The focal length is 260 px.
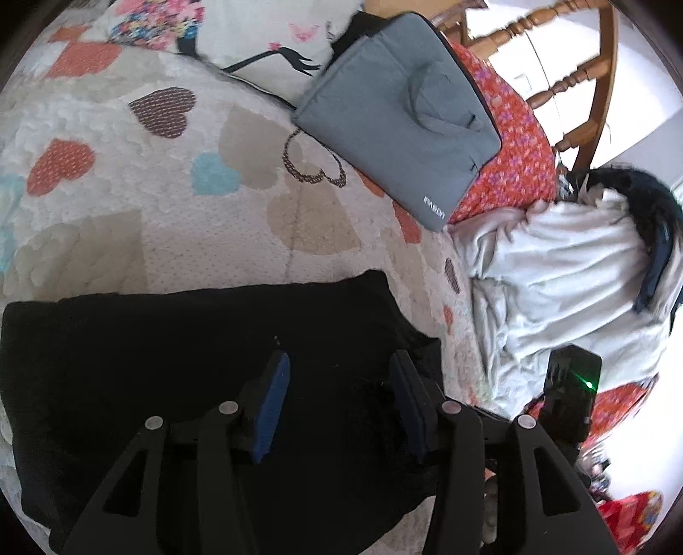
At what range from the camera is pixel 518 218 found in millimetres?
590

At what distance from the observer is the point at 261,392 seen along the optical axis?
0.090 metres

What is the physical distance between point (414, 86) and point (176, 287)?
16.55 inches

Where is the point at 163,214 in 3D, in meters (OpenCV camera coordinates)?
(-0.129, -0.053, 0.155)

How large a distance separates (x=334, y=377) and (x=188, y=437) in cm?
12.9

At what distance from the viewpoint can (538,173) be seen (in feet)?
1.645

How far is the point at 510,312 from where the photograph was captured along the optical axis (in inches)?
21.32

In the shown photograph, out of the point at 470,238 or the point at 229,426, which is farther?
the point at 470,238

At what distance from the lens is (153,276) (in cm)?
13.7

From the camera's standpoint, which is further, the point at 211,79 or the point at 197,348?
the point at 211,79

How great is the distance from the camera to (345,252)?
10.92 inches

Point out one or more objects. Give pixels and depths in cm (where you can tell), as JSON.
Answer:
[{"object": "black pants", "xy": [205, 363]}, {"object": "heart-patterned bedspread", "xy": [170, 213], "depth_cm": 16.0}]

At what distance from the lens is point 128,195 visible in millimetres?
135

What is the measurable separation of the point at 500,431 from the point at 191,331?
15.3cm

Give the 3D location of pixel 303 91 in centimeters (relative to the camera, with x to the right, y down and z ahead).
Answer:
(-5.1, -27.3, 28.9)

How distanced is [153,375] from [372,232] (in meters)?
0.293

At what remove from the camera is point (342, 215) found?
30.4 centimetres

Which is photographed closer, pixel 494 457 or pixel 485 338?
pixel 494 457
